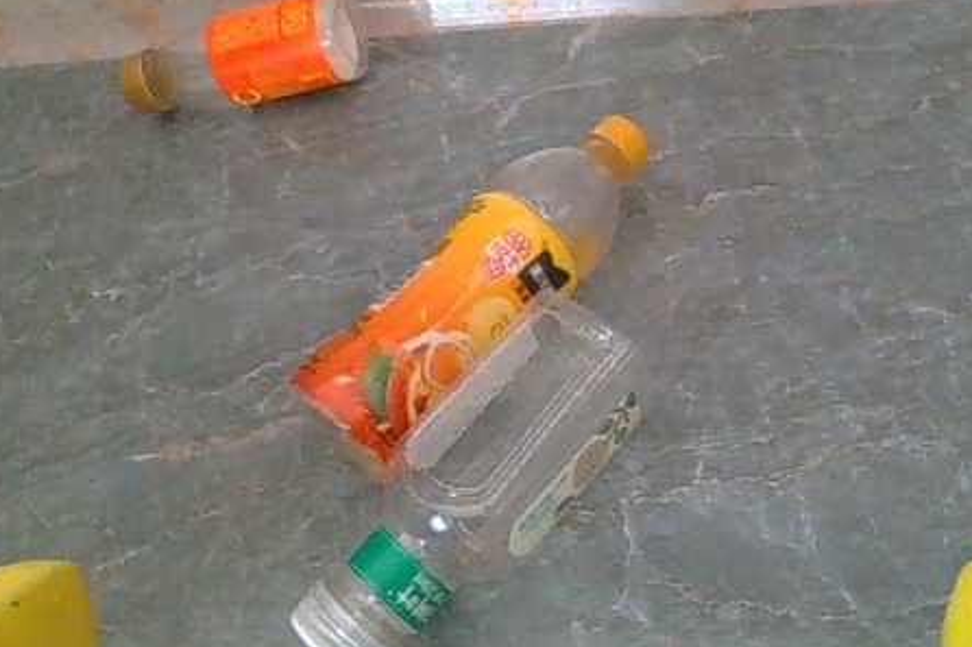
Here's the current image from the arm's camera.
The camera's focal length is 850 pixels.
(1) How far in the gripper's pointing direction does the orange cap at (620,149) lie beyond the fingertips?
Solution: 331 millimeters
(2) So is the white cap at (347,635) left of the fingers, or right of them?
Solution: left
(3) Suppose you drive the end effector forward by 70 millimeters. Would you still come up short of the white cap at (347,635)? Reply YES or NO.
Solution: YES
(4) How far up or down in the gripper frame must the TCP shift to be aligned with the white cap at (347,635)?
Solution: down 172 millimeters
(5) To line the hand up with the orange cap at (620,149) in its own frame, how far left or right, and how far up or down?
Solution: right 50 millimeters and down 51 millimeters
